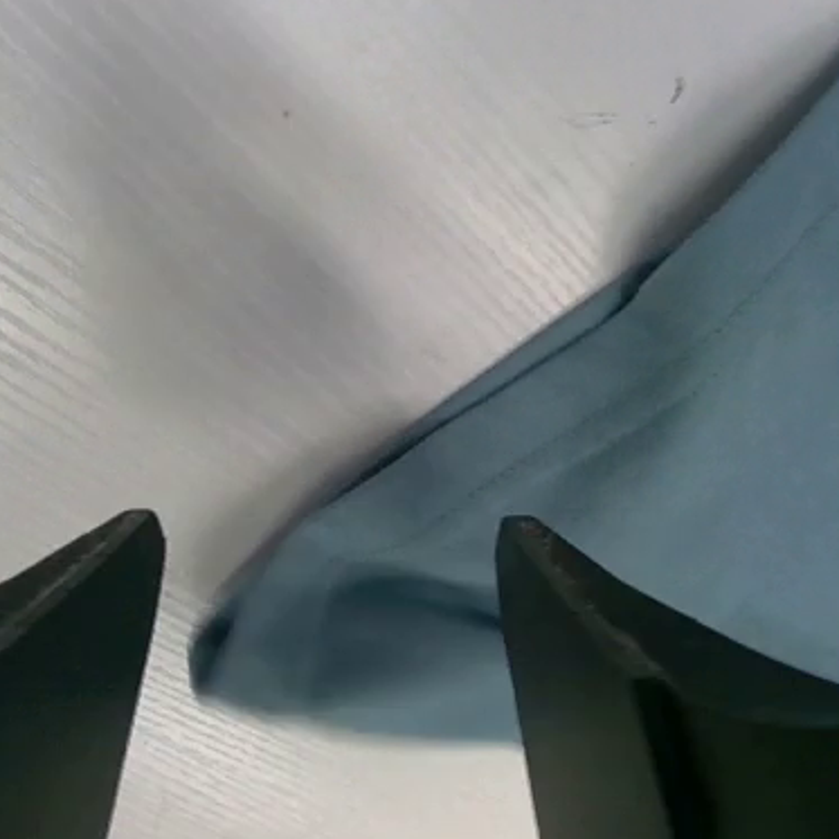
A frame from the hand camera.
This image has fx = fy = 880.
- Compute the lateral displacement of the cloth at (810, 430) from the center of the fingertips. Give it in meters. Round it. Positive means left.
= -0.11
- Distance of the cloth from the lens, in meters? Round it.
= 0.21
